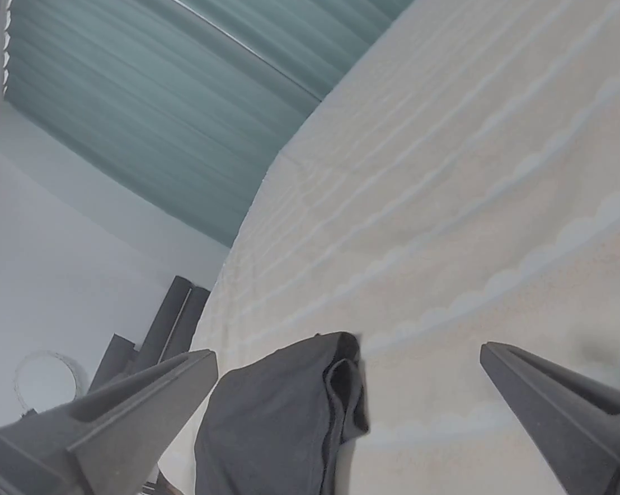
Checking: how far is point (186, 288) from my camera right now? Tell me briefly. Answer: From the viewpoint of this photo, point (186, 288) is 2280 millimeters away.
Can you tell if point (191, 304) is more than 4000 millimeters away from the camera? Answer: Nope.
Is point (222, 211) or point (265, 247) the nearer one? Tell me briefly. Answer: Of point (222, 211) and point (265, 247), the lower depth value goes to point (265, 247).
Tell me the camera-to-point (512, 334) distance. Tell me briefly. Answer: The camera sees point (512, 334) at a depth of 142 millimeters.
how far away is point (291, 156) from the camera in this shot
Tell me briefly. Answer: Point (291, 156) appears at a camera distance of 1104 millimeters.
